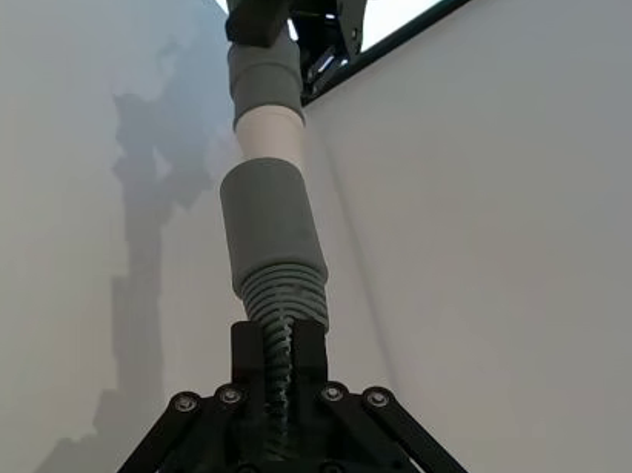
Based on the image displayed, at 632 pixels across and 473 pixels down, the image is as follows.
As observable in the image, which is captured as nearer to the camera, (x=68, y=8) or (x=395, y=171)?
(x=68, y=8)

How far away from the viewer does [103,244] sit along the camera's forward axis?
0.333 m

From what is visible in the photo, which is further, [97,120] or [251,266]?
[97,120]

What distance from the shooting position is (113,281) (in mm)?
322

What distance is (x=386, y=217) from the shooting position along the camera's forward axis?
92.4 centimetres

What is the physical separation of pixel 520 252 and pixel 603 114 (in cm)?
22.0

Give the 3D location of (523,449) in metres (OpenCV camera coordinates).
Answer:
(0.203, 0.210, 0.605)

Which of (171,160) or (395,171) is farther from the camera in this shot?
(395,171)

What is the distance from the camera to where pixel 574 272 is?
2.278 ft

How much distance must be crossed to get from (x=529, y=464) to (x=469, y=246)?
0.293 m

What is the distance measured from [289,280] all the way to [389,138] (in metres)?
0.881

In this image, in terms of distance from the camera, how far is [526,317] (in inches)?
27.26

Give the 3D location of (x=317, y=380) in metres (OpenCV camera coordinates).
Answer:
(0.000, 0.038, 0.160)

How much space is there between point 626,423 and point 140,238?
0.473 metres

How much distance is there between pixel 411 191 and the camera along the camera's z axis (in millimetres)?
926

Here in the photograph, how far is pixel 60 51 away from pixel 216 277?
18.7 cm

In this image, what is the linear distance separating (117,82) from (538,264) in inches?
20.37

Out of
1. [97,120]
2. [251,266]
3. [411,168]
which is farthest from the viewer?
[411,168]

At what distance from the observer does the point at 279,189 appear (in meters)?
0.194

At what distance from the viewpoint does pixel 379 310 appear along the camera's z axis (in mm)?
821

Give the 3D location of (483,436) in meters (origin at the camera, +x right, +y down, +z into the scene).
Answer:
(0.172, 0.208, 0.634)

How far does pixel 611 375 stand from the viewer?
0.603 metres

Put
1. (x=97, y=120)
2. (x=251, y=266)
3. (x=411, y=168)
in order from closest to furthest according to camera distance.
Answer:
(x=251, y=266)
(x=97, y=120)
(x=411, y=168)
